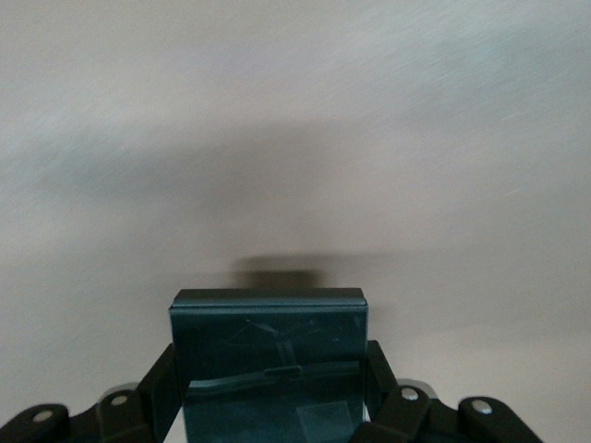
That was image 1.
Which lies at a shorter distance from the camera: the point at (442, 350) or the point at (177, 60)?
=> the point at (177, 60)
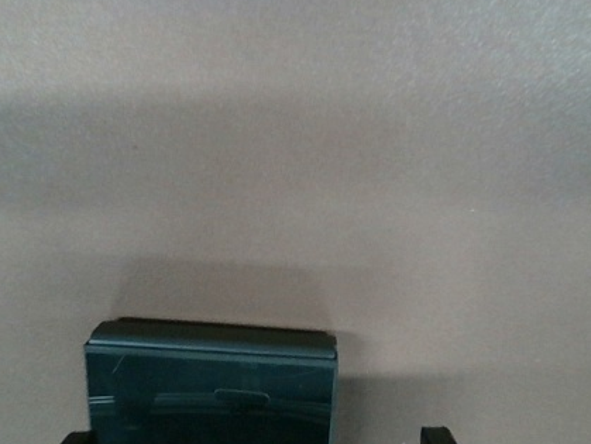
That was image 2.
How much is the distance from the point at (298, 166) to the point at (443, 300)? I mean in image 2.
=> approx. 0.057 meters
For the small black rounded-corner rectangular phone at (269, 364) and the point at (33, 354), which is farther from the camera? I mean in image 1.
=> the point at (33, 354)
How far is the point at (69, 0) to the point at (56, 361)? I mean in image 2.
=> approx. 0.106 meters
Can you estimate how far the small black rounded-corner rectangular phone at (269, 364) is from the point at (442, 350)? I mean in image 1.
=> approx. 0.099 meters
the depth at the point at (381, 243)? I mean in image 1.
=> approx. 0.163 meters
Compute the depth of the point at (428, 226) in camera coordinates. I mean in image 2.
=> approx. 0.153 meters
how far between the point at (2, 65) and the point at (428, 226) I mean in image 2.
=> approx. 0.125 meters
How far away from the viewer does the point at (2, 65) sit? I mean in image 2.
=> approx. 0.149 meters
